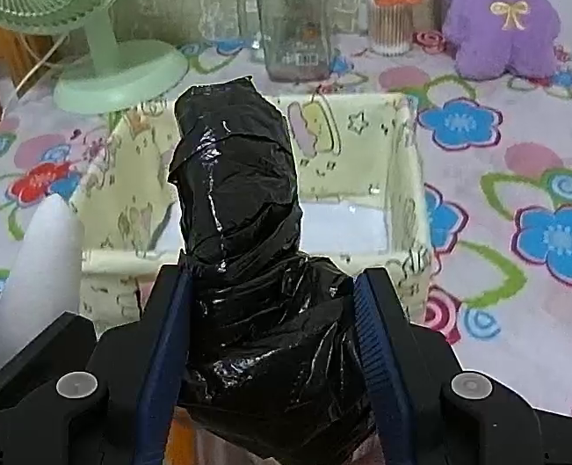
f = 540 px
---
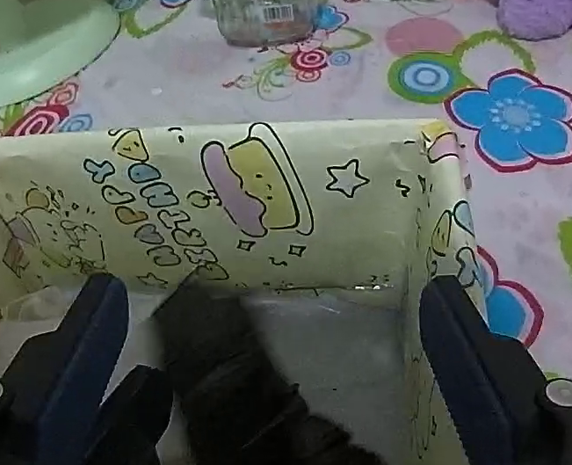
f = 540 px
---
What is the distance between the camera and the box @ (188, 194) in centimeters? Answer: 18.8 centimetres.
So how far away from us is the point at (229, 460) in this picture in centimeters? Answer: 16.0 centimetres.
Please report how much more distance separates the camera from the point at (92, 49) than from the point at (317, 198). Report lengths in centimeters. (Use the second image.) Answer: 23.6 centimetres.
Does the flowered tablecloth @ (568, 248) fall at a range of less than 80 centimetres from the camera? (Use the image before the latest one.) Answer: Yes.
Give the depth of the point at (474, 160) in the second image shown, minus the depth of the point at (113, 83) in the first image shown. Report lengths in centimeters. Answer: -30.9 centimetres.
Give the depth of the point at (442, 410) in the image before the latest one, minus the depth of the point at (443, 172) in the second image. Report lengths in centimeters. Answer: -6.8 centimetres.
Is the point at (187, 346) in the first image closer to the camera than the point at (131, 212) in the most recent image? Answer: Yes.
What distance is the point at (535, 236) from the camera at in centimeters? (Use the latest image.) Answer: 24.4 centimetres.
